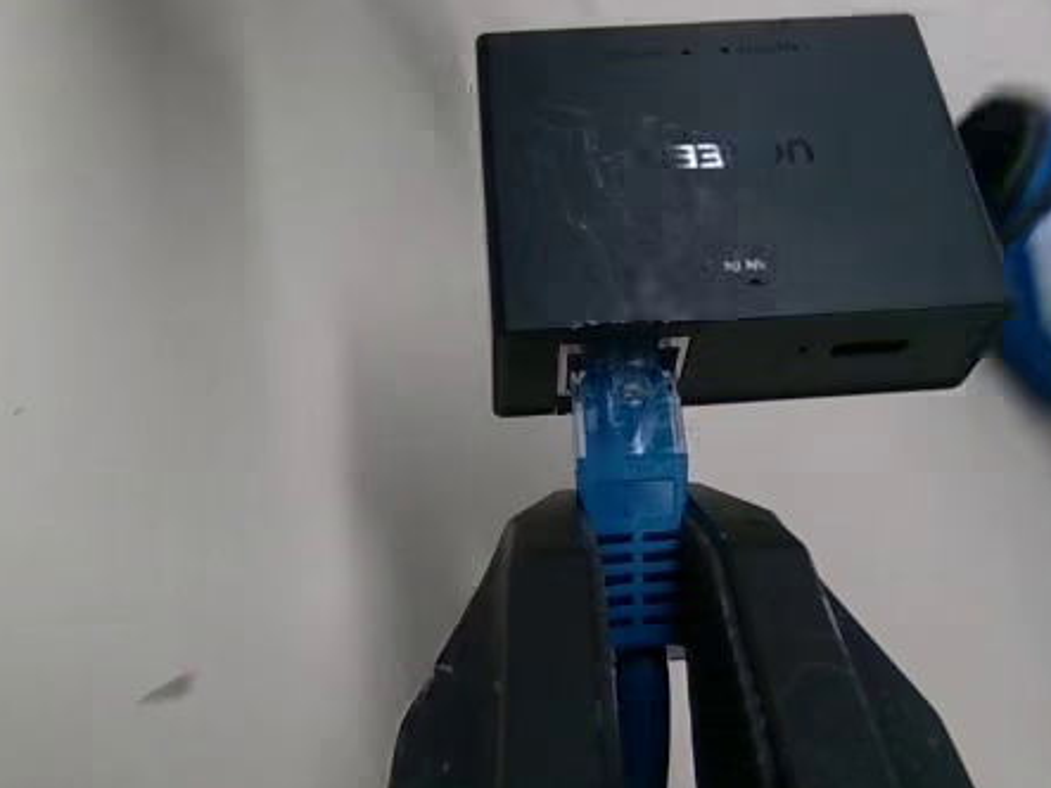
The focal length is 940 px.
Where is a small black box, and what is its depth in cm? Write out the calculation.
Position in the image: (750, 195)
Opposite edges: (487, 225), (978, 199)
Apparent size = sqrt((978 - 487)^2 + (225 - 199)^2) = 492 px
Real size ≈ 5.4 cm
Depth = focal length * real size / apparent size = 940 * 5.4 / 492 = 10.3 cm
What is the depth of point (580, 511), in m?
0.089
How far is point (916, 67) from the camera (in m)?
0.112
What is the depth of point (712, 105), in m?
0.106
